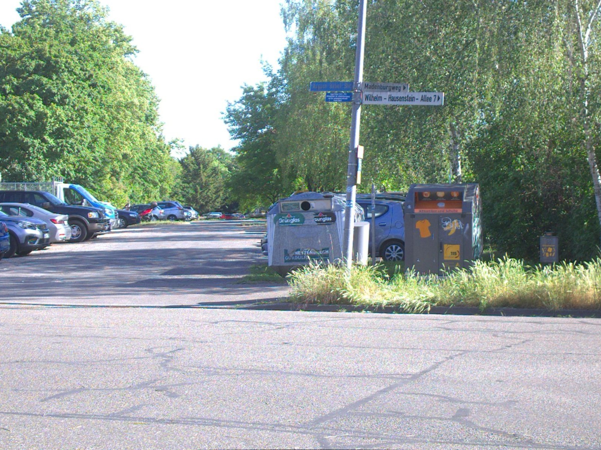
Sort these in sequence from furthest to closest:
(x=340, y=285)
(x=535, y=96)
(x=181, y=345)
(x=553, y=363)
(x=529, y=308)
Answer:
(x=535, y=96) → (x=340, y=285) → (x=529, y=308) → (x=181, y=345) → (x=553, y=363)

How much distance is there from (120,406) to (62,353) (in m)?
3.43

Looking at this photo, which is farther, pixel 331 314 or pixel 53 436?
pixel 331 314

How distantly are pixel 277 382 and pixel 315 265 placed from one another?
379 inches

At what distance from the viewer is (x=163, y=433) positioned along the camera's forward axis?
8550 millimetres

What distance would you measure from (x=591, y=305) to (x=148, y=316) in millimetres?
6362

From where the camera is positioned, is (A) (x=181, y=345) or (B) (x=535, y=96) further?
(B) (x=535, y=96)

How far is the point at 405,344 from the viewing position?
1402cm

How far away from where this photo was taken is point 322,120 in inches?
2496

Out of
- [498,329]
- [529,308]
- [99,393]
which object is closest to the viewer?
[99,393]

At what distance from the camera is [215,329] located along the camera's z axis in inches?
637

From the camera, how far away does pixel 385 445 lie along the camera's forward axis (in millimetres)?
8175

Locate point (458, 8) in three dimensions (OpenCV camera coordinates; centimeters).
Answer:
(381, -520, 3098)

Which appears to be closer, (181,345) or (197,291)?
(181,345)

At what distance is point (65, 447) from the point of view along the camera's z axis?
8.03 m

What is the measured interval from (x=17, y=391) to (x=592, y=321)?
9.48 meters

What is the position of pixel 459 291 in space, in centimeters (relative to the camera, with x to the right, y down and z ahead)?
(250, 104, 2029)

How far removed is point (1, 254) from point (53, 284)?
304 inches

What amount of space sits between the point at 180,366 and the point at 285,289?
1018 cm

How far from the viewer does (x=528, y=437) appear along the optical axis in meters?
8.39

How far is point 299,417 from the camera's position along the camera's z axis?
9.15 metres

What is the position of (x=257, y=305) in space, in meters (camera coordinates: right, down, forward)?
(-0.69, 1.28, 20.56)

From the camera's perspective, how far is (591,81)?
77.8ft
